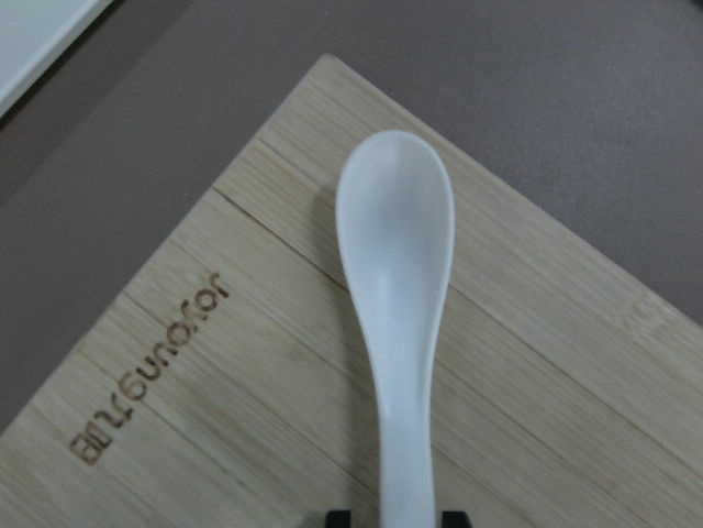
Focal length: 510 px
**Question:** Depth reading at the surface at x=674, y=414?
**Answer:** 6.6 in, roughly.

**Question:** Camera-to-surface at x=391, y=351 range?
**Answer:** 6.1 in or so.

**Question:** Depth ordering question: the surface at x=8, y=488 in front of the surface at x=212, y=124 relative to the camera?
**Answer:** yes

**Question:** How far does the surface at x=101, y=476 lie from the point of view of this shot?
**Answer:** Approximately 6.2 in.

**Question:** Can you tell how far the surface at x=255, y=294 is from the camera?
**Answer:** Estimated at 6.5 in.

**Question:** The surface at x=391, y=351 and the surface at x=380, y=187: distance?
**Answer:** About 2.1 in.

